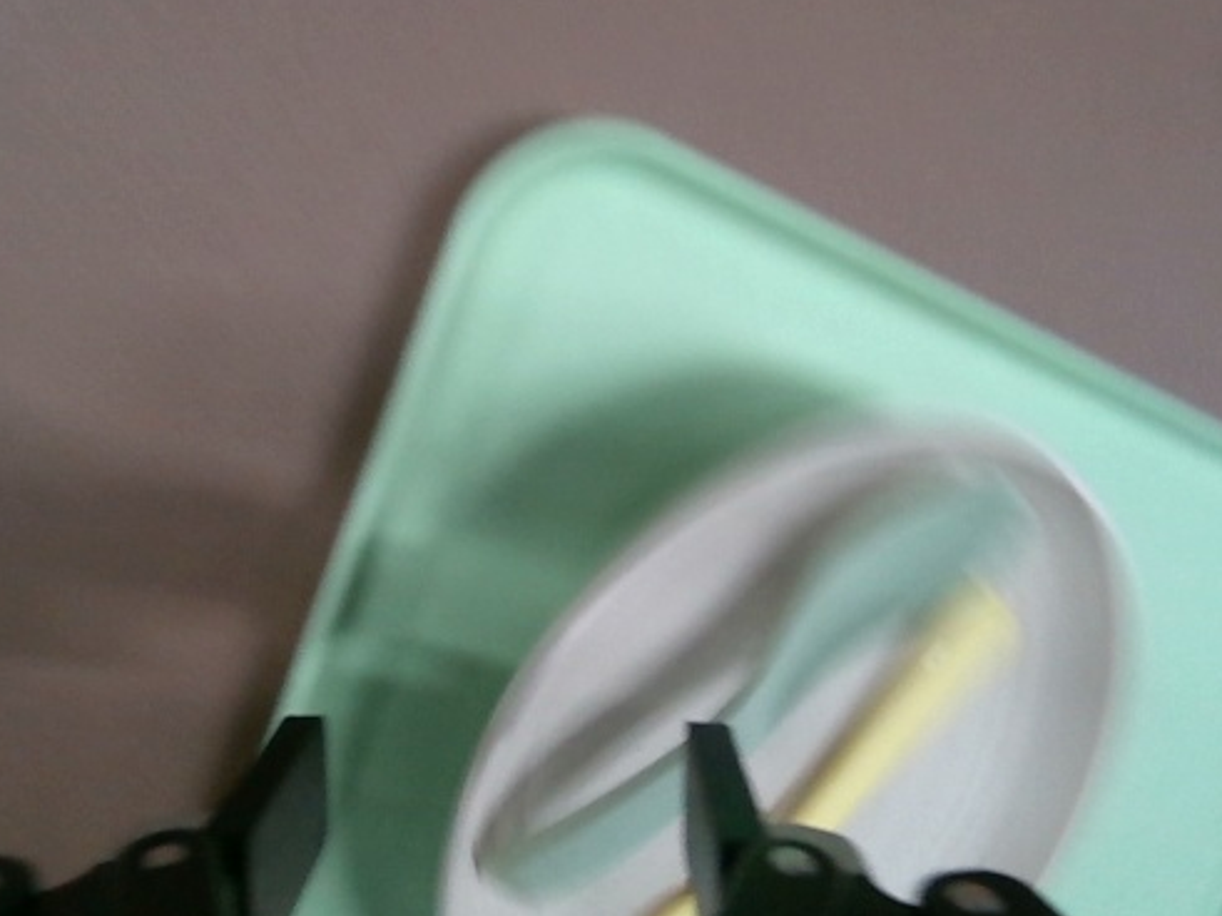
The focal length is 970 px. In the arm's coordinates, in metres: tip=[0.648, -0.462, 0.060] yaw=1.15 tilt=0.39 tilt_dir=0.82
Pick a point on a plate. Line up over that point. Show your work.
Plate: pixel (986, 795)
Spot straight below the gripper: (480, 761)
Gap right in the picture ≈ 0.135 m
Gap up in the picture ≈ -0.047 m
Picture right, in the arm's axes = (cos(yaw), sin(yaw)) = (cos(1.15), sin(1.15)) = (0.408, 0.913)
Picture up, in the arm's axes = (-sin(yaw), cos(yaw)) = (-0.913, 0.408)
Move = gap right × picture right + gap up × picture up = 0.135 × (0.408, 0.913) + (-0.047) × (-0.913, 0.408) = (0.098, 0.104) m
Target = tip + move = (0.648, -0.462) + (0.098, 0.104) = (0.746, -0.358) m
Distance to move = √(0.098² + 0.104²) = 0.143 m
Lined up before moving (within 0.02 m)? 0.143 ≥ 0.02, so no
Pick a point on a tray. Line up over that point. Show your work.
Tray: pixel (638, 314)
Spot straight below the gripper: (480, 761)
Gap right in the picture ≈ 0.049 m
Gap up in the picture ≈ 0.077 m
Picture right, in the arm's axes = (cos(yaw), sin(yaw)) = (cos(1.15), sin(1.15)) = (0.408, 0.913)
Picture up, in the arm's axes = (-sin(yaw), cos(yaw)) = (-0.913, 0.408)
Move = gap right × picture right + gap up × picture up = 0.049 × (0.408, 0.913) + 0.077 × (-0.913, 0.408) = (-0.050, 0.076) m
Target = tip + move = (0.648, -0.462) + (-0.050, 0.076) = (0.598, -0.386) m
Distance to move = √((-0.050)² + 0.076²) = 0.091 m
Lined up before moving (within 0.02 m)? 0.091 ≥ 0.02, so no
